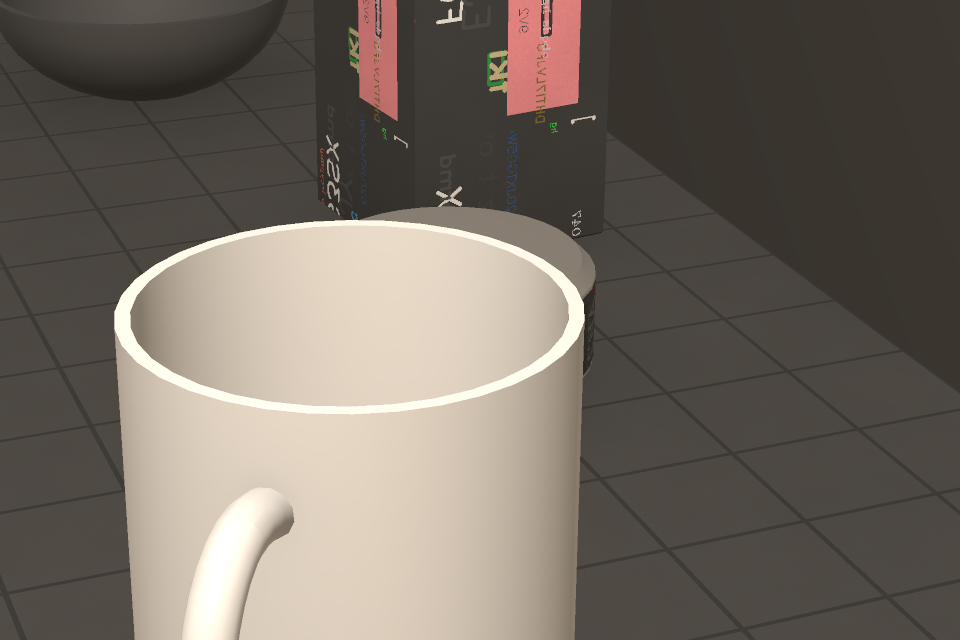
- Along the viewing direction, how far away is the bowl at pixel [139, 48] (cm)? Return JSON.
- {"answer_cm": 83.1}
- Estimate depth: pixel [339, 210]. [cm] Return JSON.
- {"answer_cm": 76.3}
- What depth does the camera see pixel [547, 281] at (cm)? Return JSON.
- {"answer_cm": 44.7}
